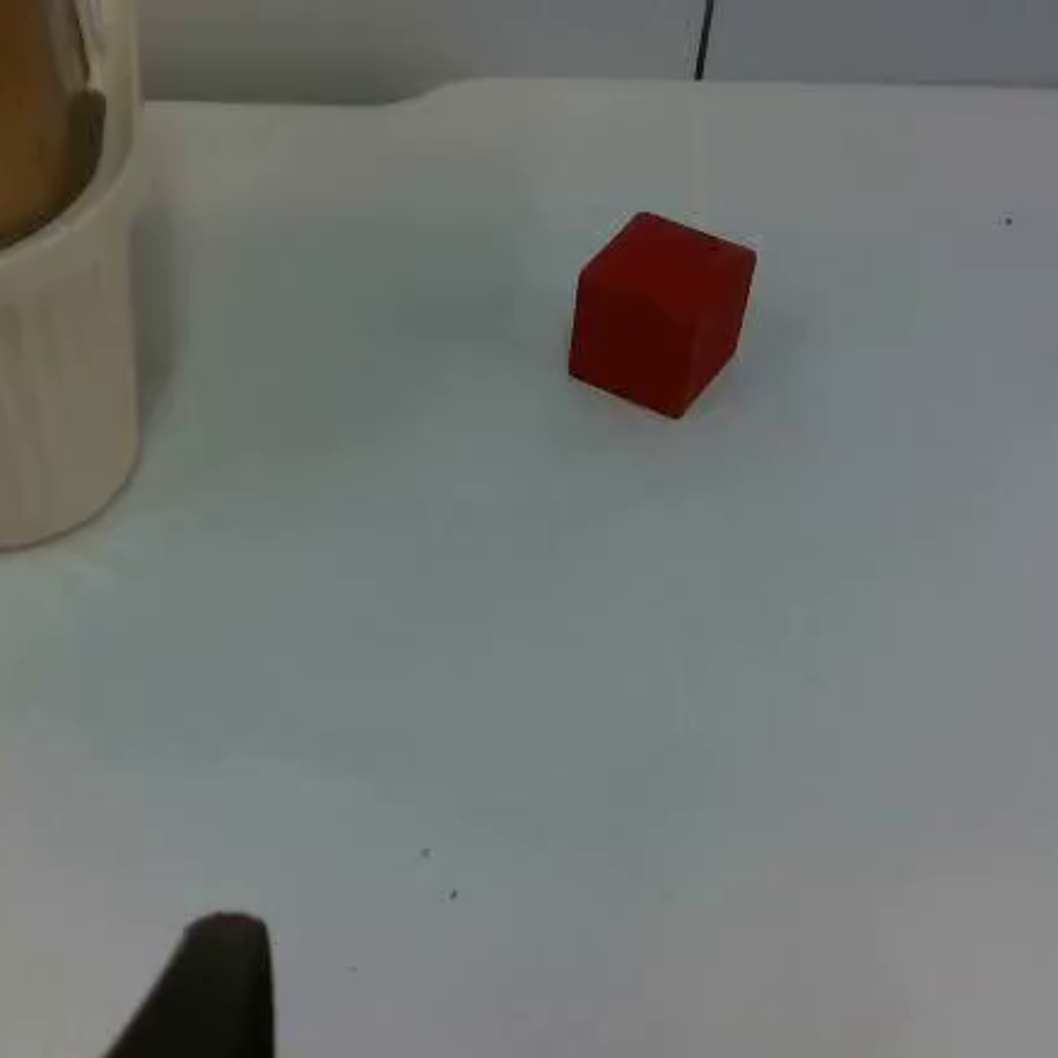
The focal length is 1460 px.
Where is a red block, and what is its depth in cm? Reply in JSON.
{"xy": [666, 290], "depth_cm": 54.2}
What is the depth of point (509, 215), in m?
0.664
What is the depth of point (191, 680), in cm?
50.0
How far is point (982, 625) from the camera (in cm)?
50.2
